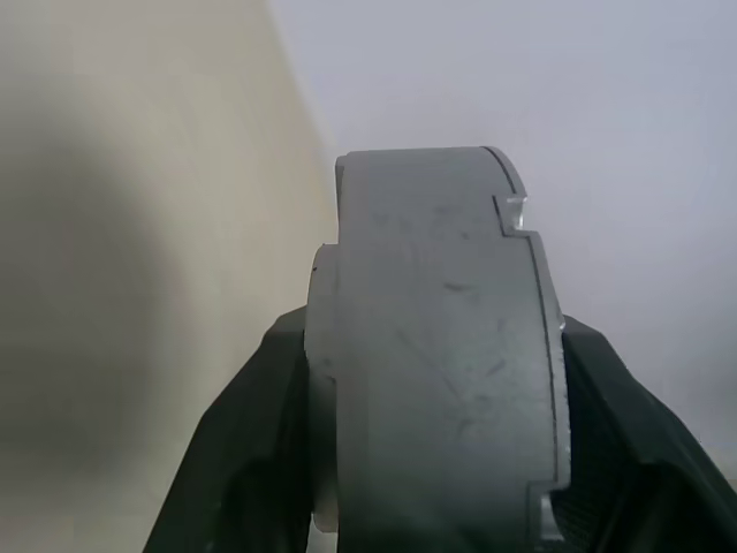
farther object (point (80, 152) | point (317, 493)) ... point (80, 152)
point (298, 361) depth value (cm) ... 6.6
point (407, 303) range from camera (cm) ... 6.4
